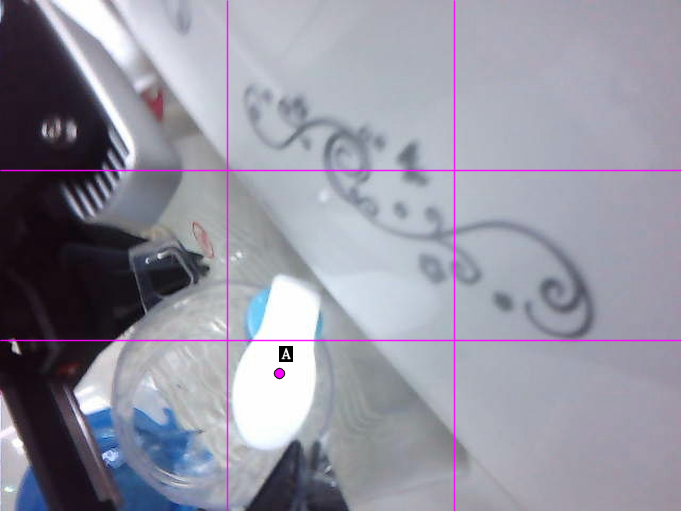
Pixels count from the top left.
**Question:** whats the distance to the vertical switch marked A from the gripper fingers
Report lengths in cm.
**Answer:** 3.0

